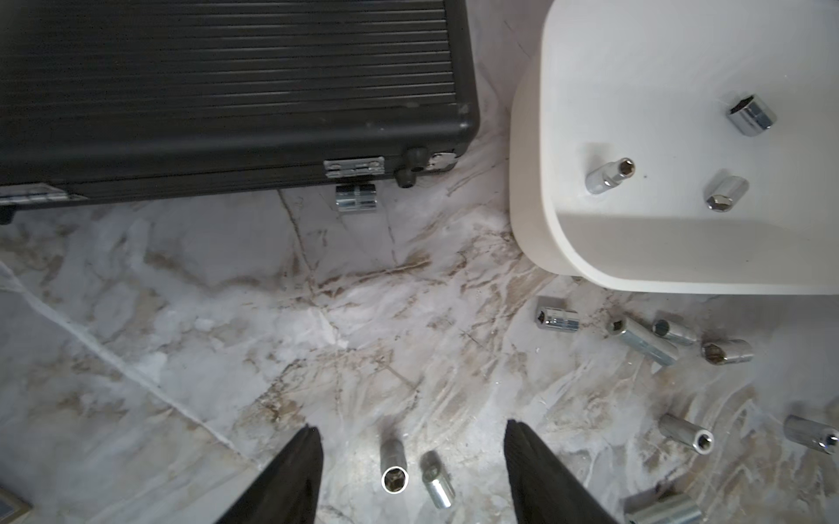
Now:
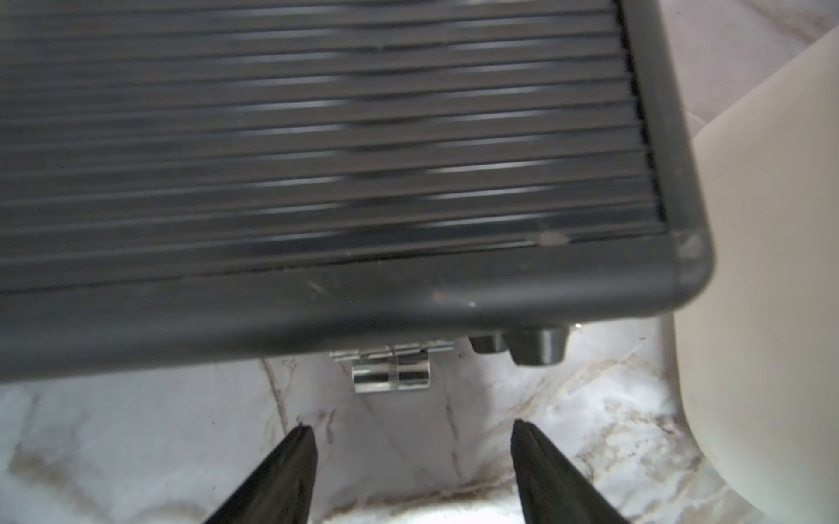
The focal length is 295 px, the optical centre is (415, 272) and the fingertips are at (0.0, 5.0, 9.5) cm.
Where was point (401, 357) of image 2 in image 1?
[360, 180]
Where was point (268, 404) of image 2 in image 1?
[289, 226]
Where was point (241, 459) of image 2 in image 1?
[276, 254]
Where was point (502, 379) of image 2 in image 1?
[418, 213]
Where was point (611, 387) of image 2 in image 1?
[477, 217]
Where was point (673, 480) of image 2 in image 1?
[507, 264]
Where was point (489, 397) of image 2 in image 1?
[411, 222]
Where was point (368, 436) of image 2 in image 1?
[345, 242]
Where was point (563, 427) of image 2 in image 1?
[451, 237]
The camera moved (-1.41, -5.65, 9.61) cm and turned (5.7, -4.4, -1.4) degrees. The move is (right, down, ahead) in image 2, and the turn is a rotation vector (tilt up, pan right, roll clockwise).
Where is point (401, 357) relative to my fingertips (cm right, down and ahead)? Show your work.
In image 1: (360, 180)
Lens distortion: small, but non-square pixels can throw off triangulation
Depth by eye ≈ 10.3 cm
Right of the camera ≈ -0.5 cm
Down from the camera ≈ 2.8 cm
Offset = (right, down, depth) - fingertips = (-0.5, 2.8, 10.3) - (0.0, 5.0, 9.5) = (-0.5, -2.2, 0.8) cm
Would closing now pinch that exact spot? no
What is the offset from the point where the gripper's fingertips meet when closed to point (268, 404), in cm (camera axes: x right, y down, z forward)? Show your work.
In image 1: (289, 226)
Lens distortion: small, but non-square pixels can throw off triangulation
Depth by eye ≈ 10.9 cm
Right of the camera ≈ -5.4 cm
Down from the camera ≈ 4.6 cm
Offset = (right, down, depth) - fingertips = (-5.4, 4.6, 10.9) - (0.0, 5.0, 9.5) = (-5.4, -0.4, 1.4) cm
Would closing now pinch that exact spot? no
